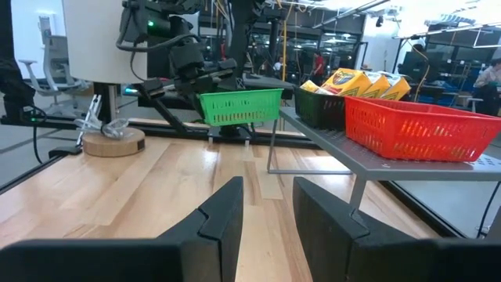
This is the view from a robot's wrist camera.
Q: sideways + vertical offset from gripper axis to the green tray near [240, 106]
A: 2.6 cm to the left, 4.8 cm down
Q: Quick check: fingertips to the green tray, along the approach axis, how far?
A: around 37.5 cm
